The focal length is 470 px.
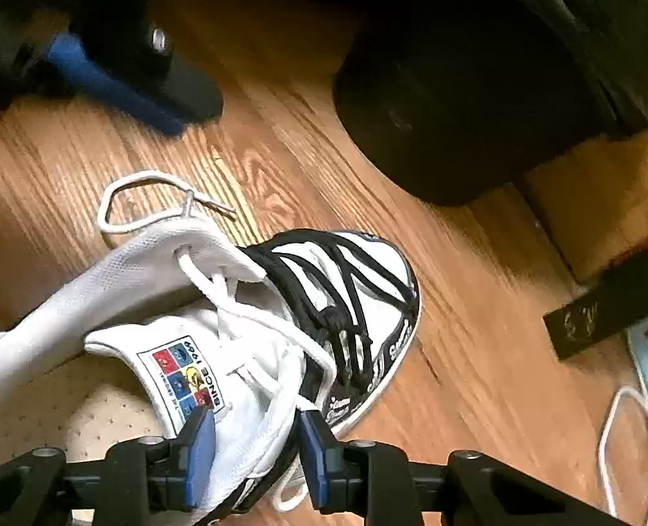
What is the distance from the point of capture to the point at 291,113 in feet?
1.29

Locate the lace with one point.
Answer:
(136, 192)

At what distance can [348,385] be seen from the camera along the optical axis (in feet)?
0.74

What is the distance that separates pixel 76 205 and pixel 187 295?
0.14 metres

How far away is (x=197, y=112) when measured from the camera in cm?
14.6

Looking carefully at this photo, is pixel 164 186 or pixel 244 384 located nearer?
pixel 244 384

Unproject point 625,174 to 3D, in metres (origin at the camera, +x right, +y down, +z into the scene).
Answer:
(0.342, -0.106, 0.454)

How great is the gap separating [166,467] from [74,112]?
28.0 centimetres

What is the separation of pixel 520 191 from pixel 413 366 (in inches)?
13.25

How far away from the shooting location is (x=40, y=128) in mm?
263

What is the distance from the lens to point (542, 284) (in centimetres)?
48.3

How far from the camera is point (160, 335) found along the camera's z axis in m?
0.14

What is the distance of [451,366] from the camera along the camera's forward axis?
34.7 centimetres

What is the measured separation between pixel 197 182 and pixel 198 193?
0.037 feet

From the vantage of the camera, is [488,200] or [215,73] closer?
[215,73]

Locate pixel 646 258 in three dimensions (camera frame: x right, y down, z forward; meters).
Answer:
(0.291, -0.012, 0.358)

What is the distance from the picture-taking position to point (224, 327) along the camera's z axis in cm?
15.5

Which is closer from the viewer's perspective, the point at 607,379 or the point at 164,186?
the point at 164,186
